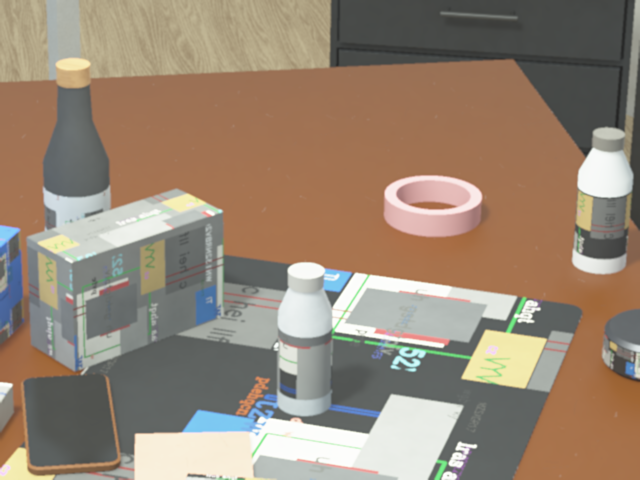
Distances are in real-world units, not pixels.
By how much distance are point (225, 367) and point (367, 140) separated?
553 millimetres

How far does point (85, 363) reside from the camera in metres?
1.91

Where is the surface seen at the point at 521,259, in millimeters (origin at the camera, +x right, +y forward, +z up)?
(196, 2138, -19)

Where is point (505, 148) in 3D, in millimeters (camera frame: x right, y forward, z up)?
(202, 2396, 100)

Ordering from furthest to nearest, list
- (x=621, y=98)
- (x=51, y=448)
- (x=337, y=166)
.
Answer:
(x=621, y=98), (x=337, y=166), (x=51, y=448)

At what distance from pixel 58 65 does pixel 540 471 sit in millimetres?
560

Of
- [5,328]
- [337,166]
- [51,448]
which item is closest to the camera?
[51,448]

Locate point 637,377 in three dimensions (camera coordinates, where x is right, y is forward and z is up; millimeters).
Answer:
(276, 1907, -119)

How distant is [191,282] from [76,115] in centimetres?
18.1

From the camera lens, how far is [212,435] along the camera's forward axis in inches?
70.92

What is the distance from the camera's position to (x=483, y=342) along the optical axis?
77.65 inches

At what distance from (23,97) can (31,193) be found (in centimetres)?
27.6

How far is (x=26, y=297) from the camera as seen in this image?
2.04m

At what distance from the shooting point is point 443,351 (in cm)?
195.5

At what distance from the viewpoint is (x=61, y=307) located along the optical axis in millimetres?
1895

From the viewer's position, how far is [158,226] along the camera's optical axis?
6.337 feet

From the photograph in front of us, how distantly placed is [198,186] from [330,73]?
1.215 feet

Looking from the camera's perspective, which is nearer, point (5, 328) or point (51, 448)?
point (51, 448)

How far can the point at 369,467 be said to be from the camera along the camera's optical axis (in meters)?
1.77

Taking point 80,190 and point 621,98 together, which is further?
point 621,98

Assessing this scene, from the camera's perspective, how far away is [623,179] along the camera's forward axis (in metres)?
2.08

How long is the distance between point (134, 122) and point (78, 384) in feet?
2.06

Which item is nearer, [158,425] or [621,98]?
[158,425]
